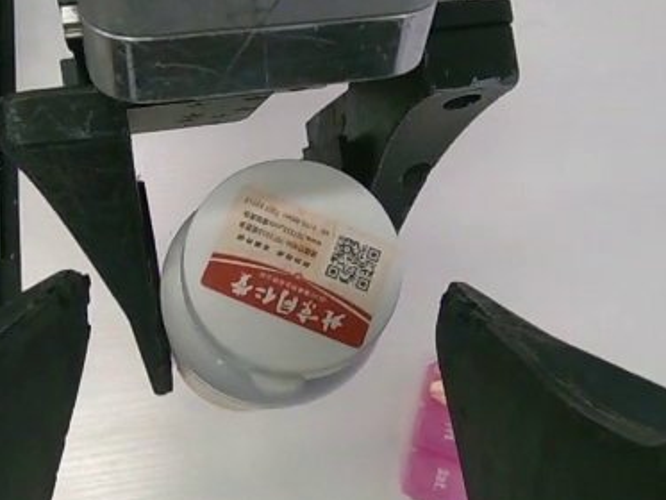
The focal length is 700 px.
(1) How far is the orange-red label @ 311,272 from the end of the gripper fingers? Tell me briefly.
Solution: Distance from the claw tips to the orange-red label @ 311,272 is estimated at 2.9 centimetres.
